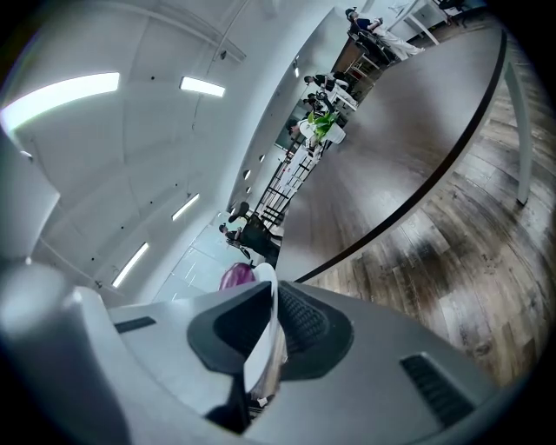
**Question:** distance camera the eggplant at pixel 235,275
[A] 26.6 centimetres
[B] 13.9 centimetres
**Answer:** B

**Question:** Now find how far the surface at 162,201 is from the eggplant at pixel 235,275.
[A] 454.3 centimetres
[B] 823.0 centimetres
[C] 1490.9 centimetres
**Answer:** A

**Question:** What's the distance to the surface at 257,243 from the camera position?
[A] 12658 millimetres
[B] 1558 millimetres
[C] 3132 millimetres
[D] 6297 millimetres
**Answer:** B

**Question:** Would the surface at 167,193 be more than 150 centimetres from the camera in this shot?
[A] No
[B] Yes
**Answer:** B

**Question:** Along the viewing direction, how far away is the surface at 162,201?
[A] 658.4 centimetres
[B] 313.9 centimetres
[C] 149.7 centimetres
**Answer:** B

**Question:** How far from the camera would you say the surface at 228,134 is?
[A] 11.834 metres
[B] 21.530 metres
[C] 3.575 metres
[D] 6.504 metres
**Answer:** C

